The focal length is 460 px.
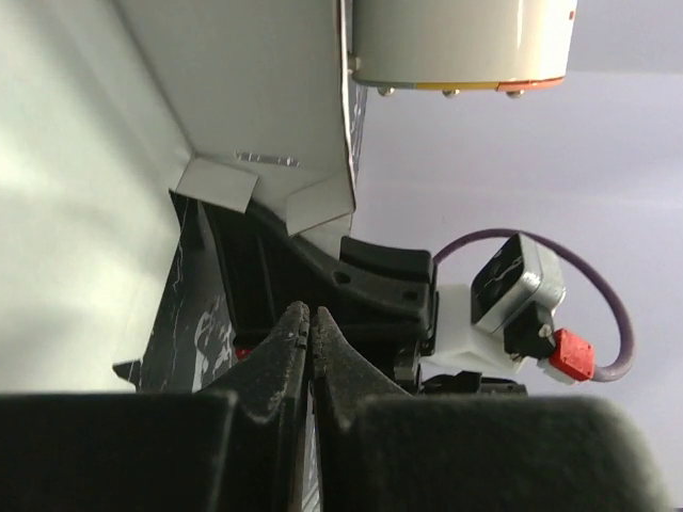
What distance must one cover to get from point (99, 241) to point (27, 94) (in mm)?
54

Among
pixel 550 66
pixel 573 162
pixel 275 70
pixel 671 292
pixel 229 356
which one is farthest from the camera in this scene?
pixel 573 162

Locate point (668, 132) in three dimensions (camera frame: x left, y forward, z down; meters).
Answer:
(-0.535, 0.782, -0.202)

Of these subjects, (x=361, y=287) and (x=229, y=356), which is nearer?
(x=361, y=287)

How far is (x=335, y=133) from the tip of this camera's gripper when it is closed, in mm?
65

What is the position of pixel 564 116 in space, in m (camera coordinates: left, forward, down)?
(-0.382, 0.813, -0.239)

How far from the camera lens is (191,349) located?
236mm

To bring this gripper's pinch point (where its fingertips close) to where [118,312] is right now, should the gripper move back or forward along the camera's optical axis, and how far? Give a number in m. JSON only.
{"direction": "forward", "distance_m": 0.023}

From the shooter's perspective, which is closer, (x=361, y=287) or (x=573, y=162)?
(x=361, y=287)

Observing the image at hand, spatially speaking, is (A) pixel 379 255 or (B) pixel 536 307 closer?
(B) pixel 536 307

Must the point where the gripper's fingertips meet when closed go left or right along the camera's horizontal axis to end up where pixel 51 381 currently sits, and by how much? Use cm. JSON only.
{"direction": "left", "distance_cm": 8.1}

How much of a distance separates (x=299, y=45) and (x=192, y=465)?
0.451ft

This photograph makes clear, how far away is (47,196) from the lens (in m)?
0.13

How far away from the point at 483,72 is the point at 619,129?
1.572 ft

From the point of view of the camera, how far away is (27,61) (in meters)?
0.12

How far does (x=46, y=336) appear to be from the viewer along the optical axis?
0.449ft

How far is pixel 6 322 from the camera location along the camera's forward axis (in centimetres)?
12.2

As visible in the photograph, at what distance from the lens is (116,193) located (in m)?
0.17

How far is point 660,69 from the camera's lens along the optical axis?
2.646ft

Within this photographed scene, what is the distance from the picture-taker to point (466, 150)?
83.0 centimetres

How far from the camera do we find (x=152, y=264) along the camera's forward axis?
7.63 inches

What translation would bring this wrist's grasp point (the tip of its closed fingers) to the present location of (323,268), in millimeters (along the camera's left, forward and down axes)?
(-3, 59, -14)

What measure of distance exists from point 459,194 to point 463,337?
2.056ft

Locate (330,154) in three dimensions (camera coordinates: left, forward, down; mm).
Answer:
(4, 174, -38)

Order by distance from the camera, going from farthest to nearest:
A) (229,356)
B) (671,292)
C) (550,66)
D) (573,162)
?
(573,162)
(671,292)
(550,66)
(229,356)

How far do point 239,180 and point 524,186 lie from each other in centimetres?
70.3

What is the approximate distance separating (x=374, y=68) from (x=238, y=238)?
350 millimetres
